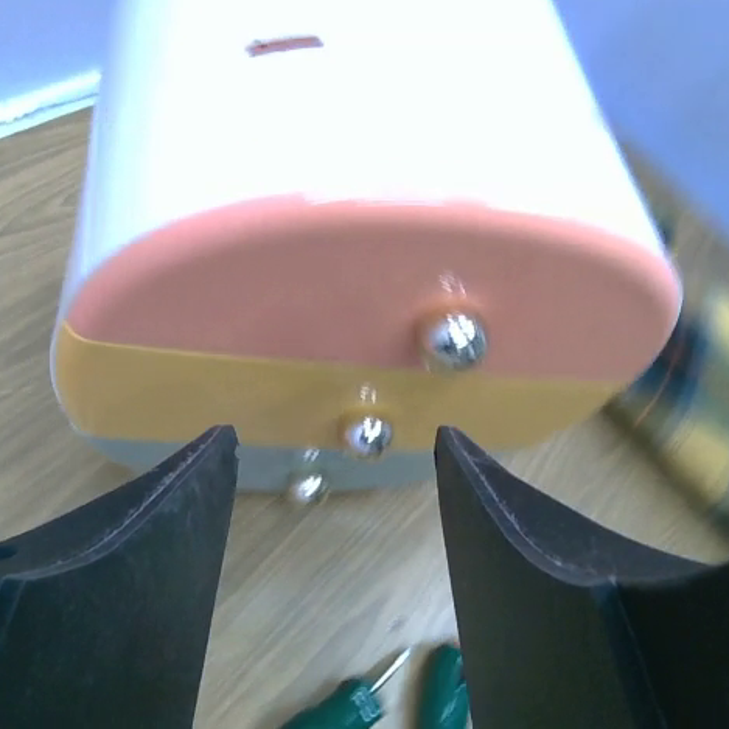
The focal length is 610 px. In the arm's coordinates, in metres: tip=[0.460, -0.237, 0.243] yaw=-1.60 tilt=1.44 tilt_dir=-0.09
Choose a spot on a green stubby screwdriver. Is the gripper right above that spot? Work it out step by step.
Green stubby screwdriver: pixel (348, 697)
Going straight down, the gripper lands at: (180, 599)
Offset right in the picture ≈ 0.086 m
Offset up in the picture ≈ -0.045 m
Picture right, in the arm's axes = (cos(yaw), sin(yaw)) = (cos(-1.60), sin(-1.60)) = (-0.029, -1.000)
Picture up, in the arm's axes = (-sin(yaw), cos(yaw)) = (1.000, -0.029)
Move = offset right × picture right + offset up × picture up = 0.086 × (-0.029, -1.000) + (-0.045) × (1.000, -0.029) = (-0.047, -0.085) m
Target = tip + move = (0.460, -0.237) + (-0.047, -0.085) = (0.413, -0.322) m
Length of the move = √((-0.047)² + (-0.085)²) = 0.097 m
Lined up (within 0.02 m)? 0.097 ≥ 0.02, so no
